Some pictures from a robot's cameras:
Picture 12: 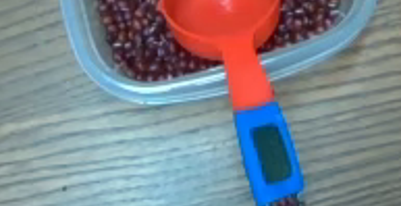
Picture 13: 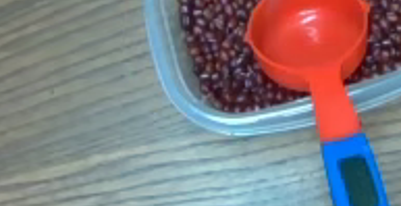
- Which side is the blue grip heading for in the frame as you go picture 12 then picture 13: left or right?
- Right
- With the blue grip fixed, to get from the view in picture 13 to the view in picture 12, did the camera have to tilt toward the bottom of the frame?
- Yes
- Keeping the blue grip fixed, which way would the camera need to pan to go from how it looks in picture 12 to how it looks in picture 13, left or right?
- Left
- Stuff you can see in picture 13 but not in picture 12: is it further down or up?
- Up
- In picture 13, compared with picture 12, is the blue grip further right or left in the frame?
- Right
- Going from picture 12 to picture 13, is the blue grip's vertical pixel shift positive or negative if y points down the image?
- Positive
